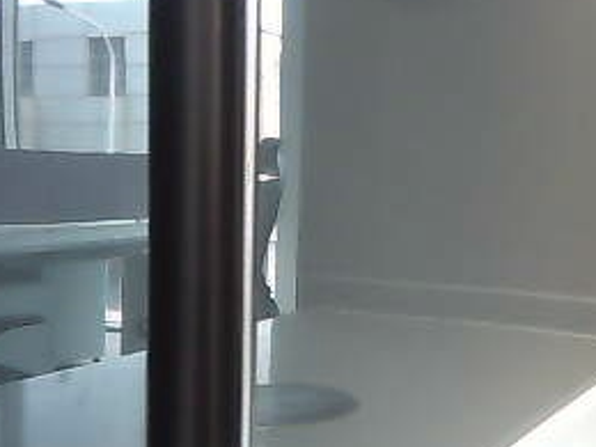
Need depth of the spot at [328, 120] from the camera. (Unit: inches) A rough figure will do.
Roughly 18 in.
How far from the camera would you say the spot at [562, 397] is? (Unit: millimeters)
Somewhere near 793 mm.
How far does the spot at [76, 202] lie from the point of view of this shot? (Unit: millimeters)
It's 312 mm away.
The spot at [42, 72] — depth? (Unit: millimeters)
Depth: 297 mm.
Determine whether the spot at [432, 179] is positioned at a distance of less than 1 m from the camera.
yes
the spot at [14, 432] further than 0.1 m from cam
yes
